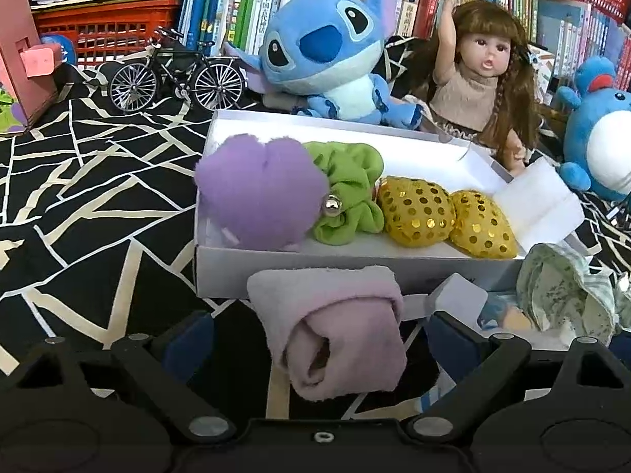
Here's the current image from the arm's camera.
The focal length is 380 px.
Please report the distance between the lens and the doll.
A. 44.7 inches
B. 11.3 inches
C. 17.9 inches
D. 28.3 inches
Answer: C.
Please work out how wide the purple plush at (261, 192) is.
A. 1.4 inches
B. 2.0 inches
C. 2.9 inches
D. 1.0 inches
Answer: C.
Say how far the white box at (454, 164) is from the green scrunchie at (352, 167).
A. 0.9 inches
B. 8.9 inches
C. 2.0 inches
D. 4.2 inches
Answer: B.
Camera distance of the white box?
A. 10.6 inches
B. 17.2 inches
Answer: B.
